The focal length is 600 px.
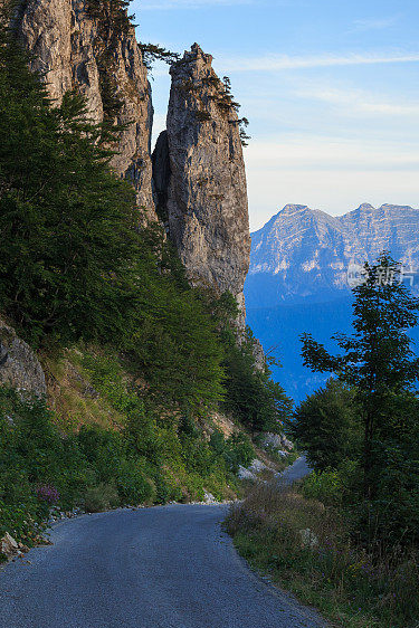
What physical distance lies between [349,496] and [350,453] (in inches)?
930

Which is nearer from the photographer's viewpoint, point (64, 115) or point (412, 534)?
point (412, 534)

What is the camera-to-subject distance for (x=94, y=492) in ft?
64.5

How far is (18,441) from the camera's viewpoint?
17474mm

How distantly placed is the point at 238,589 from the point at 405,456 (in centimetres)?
665

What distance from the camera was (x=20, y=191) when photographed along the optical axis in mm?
25416

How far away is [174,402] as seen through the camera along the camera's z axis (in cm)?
4518

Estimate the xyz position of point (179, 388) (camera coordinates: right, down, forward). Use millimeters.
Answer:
(-2103, 5175, 42411)

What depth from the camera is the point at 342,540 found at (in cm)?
1137

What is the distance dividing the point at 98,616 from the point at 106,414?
75.6 feet

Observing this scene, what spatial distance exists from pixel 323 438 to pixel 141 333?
1440 centimetres

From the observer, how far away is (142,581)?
939 cm

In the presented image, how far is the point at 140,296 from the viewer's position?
27427 millimetres

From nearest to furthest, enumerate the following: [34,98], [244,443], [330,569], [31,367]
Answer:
[330,569], [31,367], [34,98], [244,443]

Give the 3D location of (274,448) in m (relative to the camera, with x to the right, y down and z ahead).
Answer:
(8.52, 17.55, 79.32)

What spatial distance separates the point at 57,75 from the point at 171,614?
193ft

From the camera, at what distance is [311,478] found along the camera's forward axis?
35631 millimetres

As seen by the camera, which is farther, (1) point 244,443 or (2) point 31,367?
(1) point 244,443

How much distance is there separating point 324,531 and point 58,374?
18.8m

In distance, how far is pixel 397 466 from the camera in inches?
566

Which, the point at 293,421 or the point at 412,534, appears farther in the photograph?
the point at 293,421

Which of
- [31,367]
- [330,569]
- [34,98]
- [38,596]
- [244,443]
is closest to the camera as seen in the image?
[38,596]

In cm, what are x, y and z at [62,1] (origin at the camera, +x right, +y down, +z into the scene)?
(-1506, -3185, 5935)
